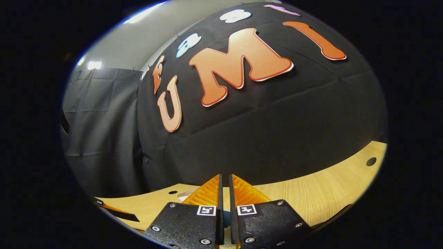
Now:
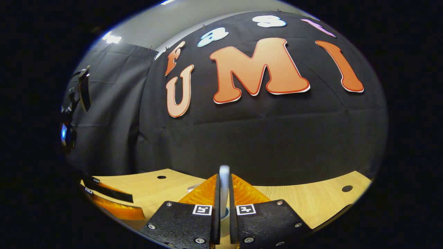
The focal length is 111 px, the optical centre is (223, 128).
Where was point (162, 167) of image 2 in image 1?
[173, 183]
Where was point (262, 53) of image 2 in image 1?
[236, 46]
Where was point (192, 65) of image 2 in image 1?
[175, 76]
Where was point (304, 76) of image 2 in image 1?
[284, 56]
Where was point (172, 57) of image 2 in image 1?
[156, 74]
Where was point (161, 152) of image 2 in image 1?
[168, 169]
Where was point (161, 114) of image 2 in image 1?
[159, 132]
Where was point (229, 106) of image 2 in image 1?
[219, 106]
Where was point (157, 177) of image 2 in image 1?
[169, 192]
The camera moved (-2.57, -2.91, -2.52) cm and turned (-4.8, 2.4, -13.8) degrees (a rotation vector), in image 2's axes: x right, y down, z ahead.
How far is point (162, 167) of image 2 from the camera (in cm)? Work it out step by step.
Same point in image 1: (173, 183)
Lens distortion: too large to triangulate
Estimated depth ≈ 66.9 cm
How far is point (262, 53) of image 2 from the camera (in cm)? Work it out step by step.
Same point in image 1: (236, 46)
Lens distortion: too large to triangulate
Estimated depth ≈ 29.2 cm
